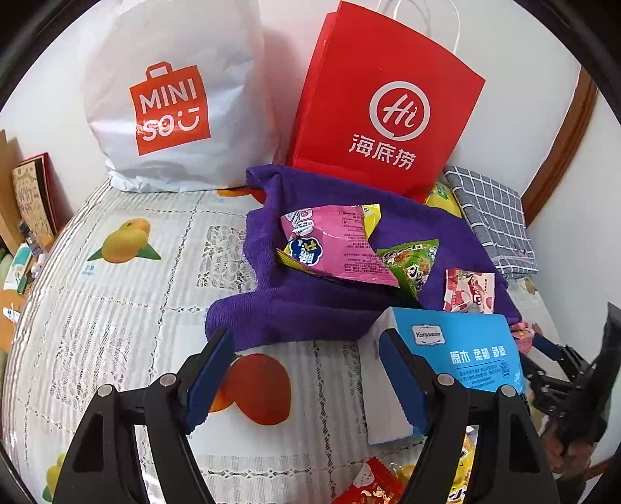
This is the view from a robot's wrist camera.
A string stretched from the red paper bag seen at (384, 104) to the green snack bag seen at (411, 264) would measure 19.4 cm.
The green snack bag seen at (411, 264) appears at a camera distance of 20.1 cm.
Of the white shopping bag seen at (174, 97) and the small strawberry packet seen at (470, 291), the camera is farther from the small strawberry packet.
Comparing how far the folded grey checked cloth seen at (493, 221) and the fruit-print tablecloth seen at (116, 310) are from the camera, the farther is the folded grey checked cloth.
